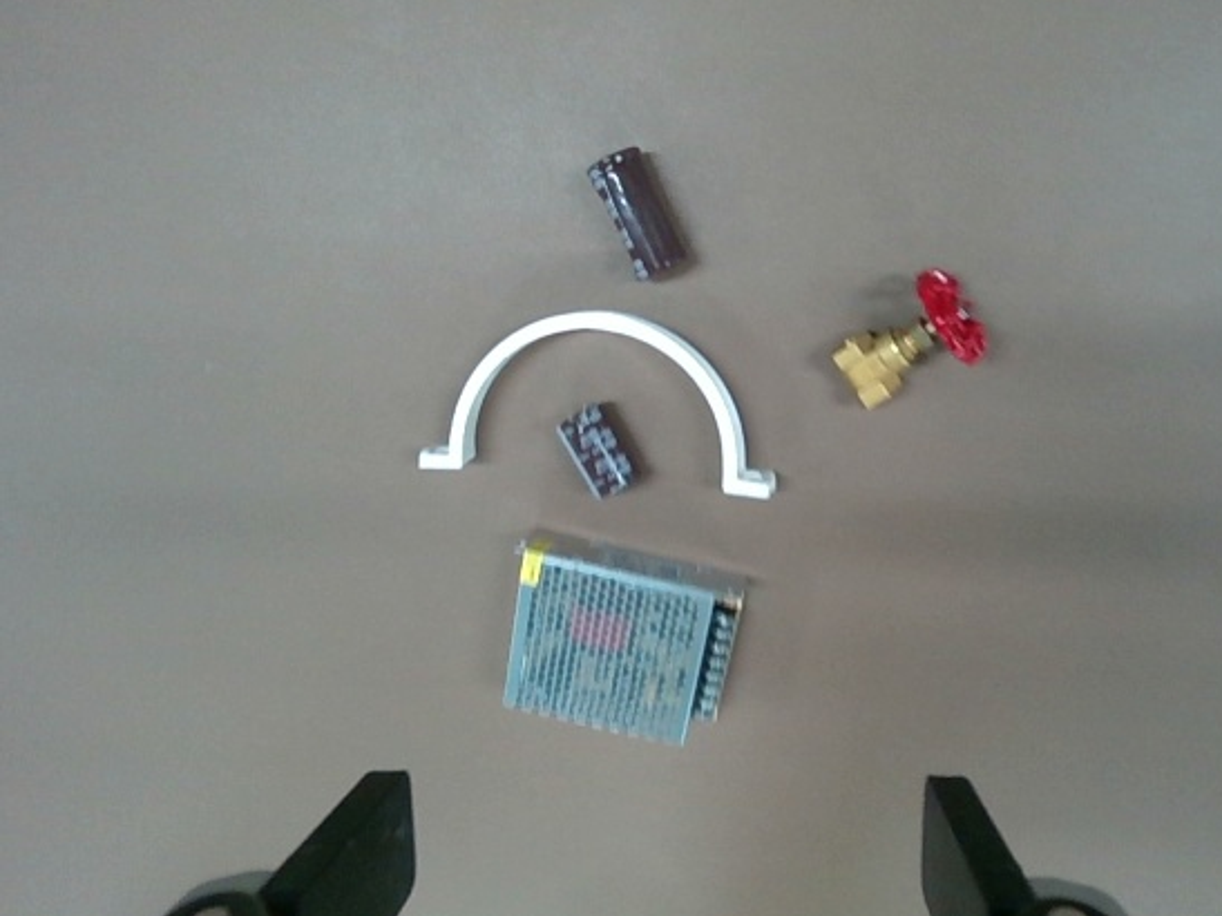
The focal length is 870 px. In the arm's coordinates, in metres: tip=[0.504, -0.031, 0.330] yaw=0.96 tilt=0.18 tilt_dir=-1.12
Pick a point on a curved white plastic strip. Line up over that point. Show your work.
Curved white plastic strip: pixel (747, 483)
Spot straight below the gripper: (757, 456)
Error right in the picture ≈ -0.004 m
Error up in the picture ≈ -0.010 m
Picture right, in the arm's axes = (cos(yaw), sin(yaw)) = (cos(0.96), sin(0.96)) = (0.574, 0.819)
Picture up, in the arm's axes = (-sin(yaw), cos(yaw)) = (-0.819, 0.574)
Move = error right × picture right + error up × picture up = -0.004 × (0.574, 0.819) + (-0.010) × (-0.819, 0.574) = (0.006, -0.009) m
Target = tip + move = (0.504, -0.031) + (0.006, -0.009) = (0.510, -0.040) m
Length of the move = √(0.006² + (-0.009)²) = 0.011 m
Already lined up (within 0.02 m)? 0.011 < 0.02, so yes
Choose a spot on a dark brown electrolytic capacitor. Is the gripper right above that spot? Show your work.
Dark brown electrolytic capacitor: pixel (622, 177)
Spot straight below the gripper: (757, 456)
Error right in the picture ≈ -0.065 m
Error up in the picture ≈ 0.149 m
Picture right, in the arm's axes = (cos(yaw), sin(yaw)) = (cos(0.96), sin(0.96)) = (0.574, 0.819)
Picture up, in the arm's axes = (-sin(yaw), cos(yaw)) = (-0.819, 0.574)
Move = error right × picture right + error up × picture up = -0.065 × (0.574, 0.819) + 0.149 × (-0.819, 0.574) = (-0.159, 0.032) m
Target = tip + move = (0.504, -0.031) + (-0.159, 0.032) = (0.345, 0.001) m
Length of the move = √((-0.159)² + 0.032²) = 0.162 m
Lined up (within 0.02 m)? 0.162 ≥ 0.02, so no
